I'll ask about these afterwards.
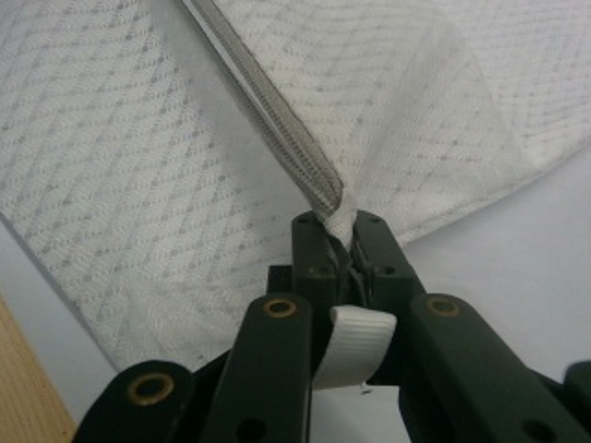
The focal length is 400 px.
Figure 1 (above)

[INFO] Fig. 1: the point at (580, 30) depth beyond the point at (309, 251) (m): 0.098
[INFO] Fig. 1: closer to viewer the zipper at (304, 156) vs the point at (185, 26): zipper at (304, 156)
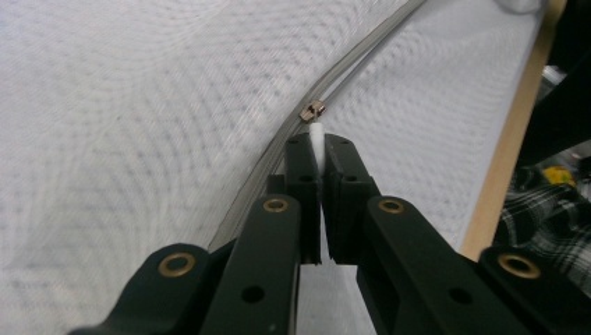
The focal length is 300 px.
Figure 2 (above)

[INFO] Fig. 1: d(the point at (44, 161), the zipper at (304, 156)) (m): 0.108
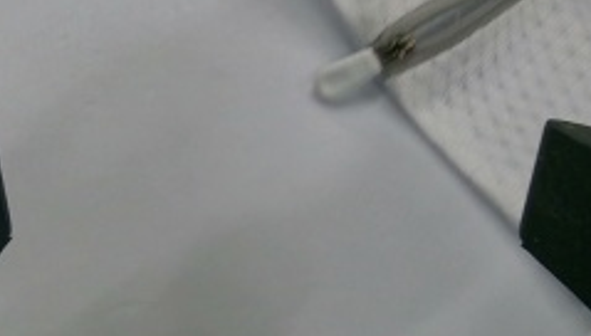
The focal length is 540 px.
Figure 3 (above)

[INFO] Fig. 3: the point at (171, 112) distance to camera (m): 0.158
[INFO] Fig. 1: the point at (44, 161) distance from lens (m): 0.149
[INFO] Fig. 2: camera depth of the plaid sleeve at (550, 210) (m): 0.266
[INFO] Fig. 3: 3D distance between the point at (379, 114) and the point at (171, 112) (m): 0.063
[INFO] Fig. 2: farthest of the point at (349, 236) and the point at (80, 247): point at (80, 247)
